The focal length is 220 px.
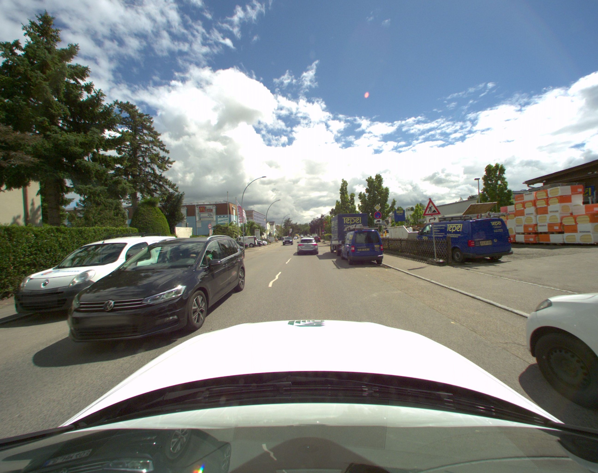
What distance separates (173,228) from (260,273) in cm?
1197

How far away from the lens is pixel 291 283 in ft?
24.4

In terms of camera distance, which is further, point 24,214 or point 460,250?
point 24,214

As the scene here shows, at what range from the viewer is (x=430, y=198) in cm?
1032

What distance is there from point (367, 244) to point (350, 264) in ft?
4.62

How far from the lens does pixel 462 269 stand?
842cm

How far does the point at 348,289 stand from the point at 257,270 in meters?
5.42

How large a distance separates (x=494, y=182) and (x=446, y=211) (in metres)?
39.6

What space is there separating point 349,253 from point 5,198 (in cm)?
2058

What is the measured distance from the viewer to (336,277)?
844 cm

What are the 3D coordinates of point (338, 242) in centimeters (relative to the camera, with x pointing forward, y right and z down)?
(1595, 253, 54)

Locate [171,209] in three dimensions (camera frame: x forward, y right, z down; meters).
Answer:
(17.84, -10.49, -2.03)

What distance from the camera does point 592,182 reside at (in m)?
15.7

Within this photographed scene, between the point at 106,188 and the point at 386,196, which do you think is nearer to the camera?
the point at 106,188

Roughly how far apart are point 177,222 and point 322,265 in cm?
1296

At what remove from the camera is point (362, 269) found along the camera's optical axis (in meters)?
9.92

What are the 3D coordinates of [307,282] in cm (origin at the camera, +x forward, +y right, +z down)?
(747, 16, 155)

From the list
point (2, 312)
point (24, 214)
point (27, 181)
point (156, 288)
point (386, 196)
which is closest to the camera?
point (156, 288)

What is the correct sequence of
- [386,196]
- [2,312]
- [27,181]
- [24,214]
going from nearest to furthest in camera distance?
[2,312] < [27,181] < [24,214] < [386,196]

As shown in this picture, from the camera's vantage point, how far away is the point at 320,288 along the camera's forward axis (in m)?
6.60

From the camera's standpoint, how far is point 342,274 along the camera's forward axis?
8.85 metres

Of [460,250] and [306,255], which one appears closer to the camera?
[460,250]

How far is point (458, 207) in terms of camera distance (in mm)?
60828
